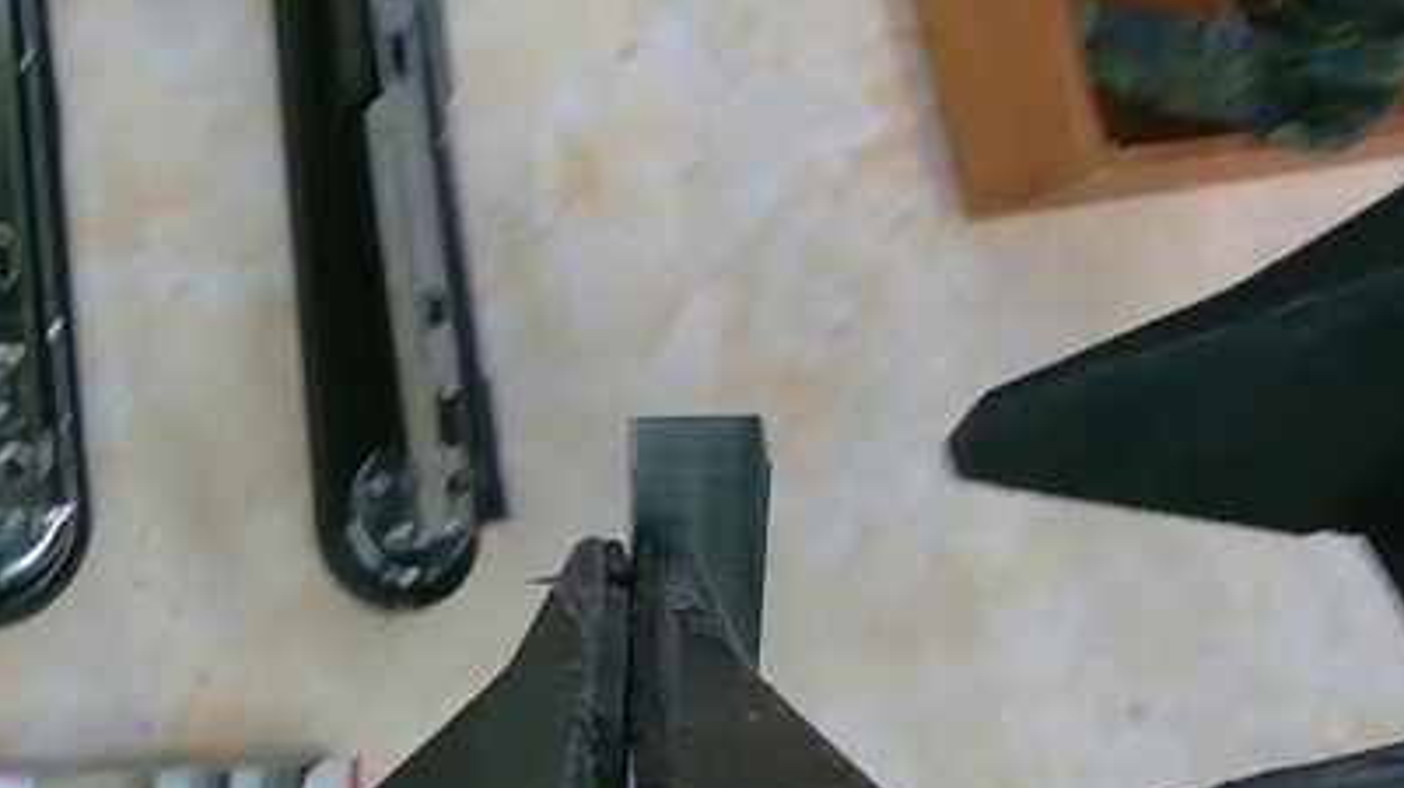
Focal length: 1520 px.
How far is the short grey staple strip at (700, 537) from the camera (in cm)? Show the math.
Physical span ≈ 1.3 cm
Edges: (631, 537), (768, 537)
Apparent span = 768 - 631 = 137 px
Distance = focal length · physical span / apparent span = 1520 · 1.3 / 137 = 14.4 cm
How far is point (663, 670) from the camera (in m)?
0.107
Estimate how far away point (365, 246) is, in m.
0.319
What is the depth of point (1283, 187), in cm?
55.7
